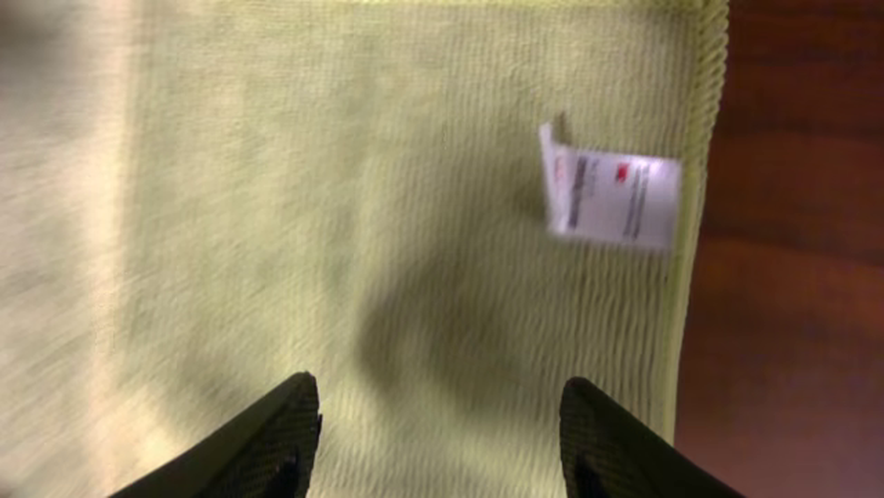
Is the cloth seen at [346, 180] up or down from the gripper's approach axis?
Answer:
up
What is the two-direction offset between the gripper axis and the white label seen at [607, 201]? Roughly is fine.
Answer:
4 cm to the right, then 4 cm up
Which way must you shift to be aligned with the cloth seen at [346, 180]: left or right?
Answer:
left
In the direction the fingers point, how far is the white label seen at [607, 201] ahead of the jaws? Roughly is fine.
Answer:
about 3 cm
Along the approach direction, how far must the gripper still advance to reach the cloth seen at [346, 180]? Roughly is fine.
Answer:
about 4 cm
